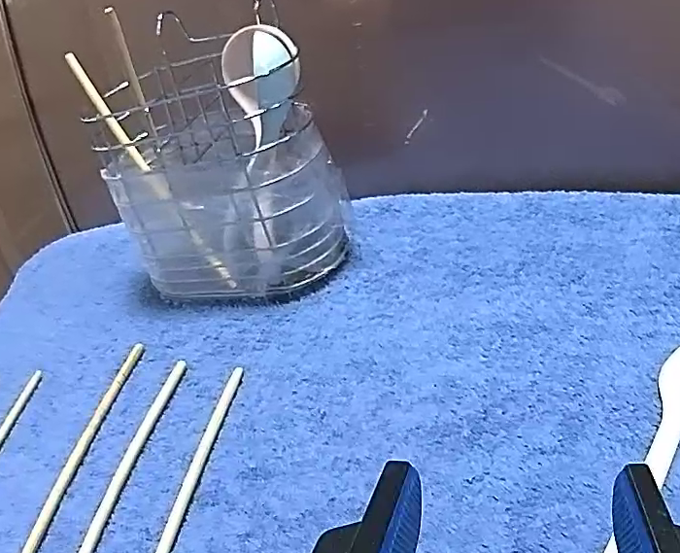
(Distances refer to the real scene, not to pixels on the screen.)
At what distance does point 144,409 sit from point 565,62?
0.337 m

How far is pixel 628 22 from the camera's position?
13.11 inches

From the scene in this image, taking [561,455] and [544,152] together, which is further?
[544,152]

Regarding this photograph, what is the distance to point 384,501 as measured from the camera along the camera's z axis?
10.0 cm

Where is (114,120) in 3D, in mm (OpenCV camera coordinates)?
(-150, -98, 359)

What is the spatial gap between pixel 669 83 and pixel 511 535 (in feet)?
1.033

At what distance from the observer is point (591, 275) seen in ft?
1.024

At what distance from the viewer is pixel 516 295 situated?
314mm

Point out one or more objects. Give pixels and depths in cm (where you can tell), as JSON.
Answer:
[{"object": "wire utensil holder", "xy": [231, 217]}, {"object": "pale spoon", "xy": [265, 66], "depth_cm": 29.3}]

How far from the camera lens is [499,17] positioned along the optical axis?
36.0cm

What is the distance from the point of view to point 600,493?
202mm

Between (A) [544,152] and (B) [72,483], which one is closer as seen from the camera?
(B) [72,483]

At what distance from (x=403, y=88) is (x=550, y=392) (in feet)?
0.814

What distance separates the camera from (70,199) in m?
0.565

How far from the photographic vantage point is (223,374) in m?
0.323

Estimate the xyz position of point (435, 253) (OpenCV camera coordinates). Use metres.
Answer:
(0.059, -0.014, 0.369)

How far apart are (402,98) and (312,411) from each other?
0.237m

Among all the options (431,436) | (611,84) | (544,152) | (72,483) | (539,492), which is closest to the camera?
(539,492)
